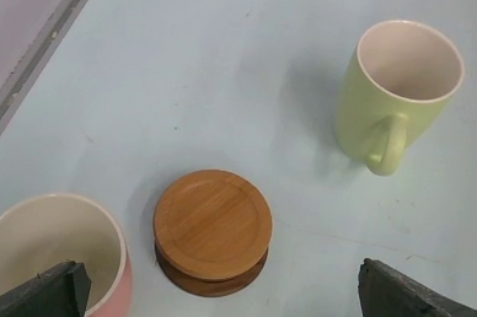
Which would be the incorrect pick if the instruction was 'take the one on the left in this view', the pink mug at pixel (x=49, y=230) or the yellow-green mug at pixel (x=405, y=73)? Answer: The yellow-green mug
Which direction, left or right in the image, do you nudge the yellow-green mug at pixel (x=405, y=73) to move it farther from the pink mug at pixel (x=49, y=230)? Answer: Right
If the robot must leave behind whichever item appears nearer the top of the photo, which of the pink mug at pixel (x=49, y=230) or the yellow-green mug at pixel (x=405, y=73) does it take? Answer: The pink mug
